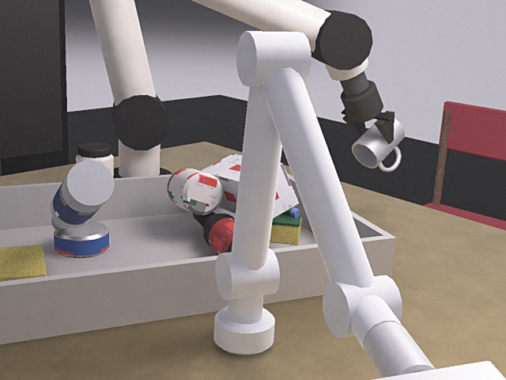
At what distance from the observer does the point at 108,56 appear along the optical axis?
1.36 m

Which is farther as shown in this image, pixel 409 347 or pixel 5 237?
pixel 5 237

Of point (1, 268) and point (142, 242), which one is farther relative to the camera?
point (142, 242)

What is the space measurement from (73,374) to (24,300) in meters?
0.12

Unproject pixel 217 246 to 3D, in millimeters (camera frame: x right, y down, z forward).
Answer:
(-55, 87, 1112)

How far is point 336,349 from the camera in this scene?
893mm

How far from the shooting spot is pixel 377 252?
105.8cm

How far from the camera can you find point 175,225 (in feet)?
4.19

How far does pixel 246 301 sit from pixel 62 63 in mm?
1886

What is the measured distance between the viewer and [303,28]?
1.37 meters

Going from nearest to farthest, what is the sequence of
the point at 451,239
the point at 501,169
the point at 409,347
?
the point at 409,347 < the point at 451,239 < the point at 501,169

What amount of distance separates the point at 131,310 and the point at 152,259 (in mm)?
210

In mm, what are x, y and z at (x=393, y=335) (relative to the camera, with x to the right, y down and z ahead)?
(125, 130, 648)

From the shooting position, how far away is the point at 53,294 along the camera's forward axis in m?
0.87

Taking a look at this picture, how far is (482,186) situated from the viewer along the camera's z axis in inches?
185.35

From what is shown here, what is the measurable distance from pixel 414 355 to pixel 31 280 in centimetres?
47.1

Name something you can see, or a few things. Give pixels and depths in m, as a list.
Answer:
- jar (194, 191): 1.164 m
- can (82, 241): 1.104 m

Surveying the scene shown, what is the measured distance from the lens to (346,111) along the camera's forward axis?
4.916 ft
